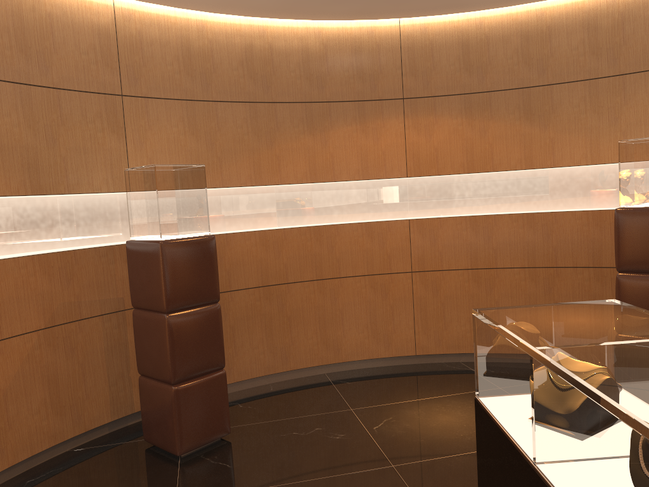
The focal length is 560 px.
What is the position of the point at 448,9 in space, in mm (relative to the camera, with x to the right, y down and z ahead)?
(1107, -2087, 5023)

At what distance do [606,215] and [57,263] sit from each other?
4512 millimetres

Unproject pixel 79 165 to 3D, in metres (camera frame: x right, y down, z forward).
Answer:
(-1.79, -0.57, 4.11)

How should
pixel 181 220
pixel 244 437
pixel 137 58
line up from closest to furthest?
pixel 181 220, pixel 244 437, pixel 137 58

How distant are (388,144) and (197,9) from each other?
2.06m

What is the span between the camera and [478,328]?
2255 mm

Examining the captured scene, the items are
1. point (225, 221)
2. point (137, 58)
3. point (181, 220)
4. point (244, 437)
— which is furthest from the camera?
point (225, 221)

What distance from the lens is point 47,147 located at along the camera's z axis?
3915mm

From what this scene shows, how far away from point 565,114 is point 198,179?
333 cm

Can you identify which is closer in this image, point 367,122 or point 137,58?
point 137,58

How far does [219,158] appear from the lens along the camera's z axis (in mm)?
4903

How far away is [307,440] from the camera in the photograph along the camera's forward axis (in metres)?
4.01

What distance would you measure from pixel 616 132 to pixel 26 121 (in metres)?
4.67

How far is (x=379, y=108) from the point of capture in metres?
5.34

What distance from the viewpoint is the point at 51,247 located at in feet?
12.9

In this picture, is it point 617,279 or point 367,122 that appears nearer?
point 617,279

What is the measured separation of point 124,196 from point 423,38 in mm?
3077

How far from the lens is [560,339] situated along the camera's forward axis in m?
1.80

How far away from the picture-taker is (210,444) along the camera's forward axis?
4.05 meters

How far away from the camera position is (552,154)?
5127mm

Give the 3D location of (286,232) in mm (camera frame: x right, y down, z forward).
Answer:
(-350, -103, 5221)

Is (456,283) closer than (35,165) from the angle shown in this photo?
No

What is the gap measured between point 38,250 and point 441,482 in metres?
3.03
